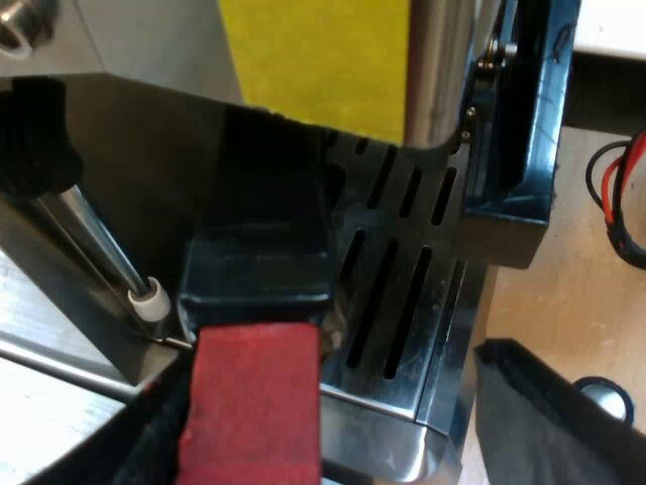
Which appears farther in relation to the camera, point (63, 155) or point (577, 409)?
point (63, 155)

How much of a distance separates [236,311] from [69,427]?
0.597 ft

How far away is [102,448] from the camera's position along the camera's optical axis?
0.270 ft

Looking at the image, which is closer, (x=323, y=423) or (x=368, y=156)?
(x=323, y=423)

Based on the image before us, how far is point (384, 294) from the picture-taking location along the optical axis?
0.861 ft

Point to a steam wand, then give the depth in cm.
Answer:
[91, 237], 18.9 cm

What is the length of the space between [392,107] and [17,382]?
22.5 cm

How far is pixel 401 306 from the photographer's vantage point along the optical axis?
0.26 m

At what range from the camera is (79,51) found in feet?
0.33

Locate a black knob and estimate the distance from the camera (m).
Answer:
[30, 126], 0.148 m

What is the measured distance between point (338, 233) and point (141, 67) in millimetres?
186

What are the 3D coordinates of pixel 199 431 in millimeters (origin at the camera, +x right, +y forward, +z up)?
(-18, 86, -24)

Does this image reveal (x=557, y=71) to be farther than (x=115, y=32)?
Yes

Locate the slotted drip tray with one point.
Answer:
[398, 272]

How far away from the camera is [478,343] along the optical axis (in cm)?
27.1

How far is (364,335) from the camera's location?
0.25 metres

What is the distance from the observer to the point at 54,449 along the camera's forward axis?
0.24 m

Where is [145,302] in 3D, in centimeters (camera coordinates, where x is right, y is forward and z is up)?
(-6.7, 22.4, -1.6)

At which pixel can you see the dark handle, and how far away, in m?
(264, 232), 0.098 m

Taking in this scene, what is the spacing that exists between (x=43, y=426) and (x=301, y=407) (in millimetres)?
193

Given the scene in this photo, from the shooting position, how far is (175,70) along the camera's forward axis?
0.10m
